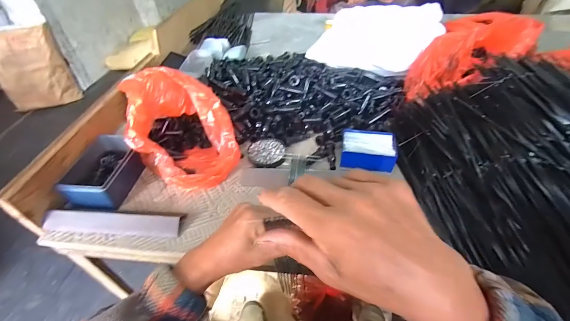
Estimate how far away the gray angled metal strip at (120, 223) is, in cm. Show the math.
Opposite edges: (45, 219), (179, 226)
True size ≈ 22.9 cm
Size in pixels = √((179 - 45)² + (226 - 219)²) = 134 px
Focal length ≈ 280 px
Distance from the camera = focal length × true size / size in pixels = 280 × 22.9 / 134 = 47.9 cm
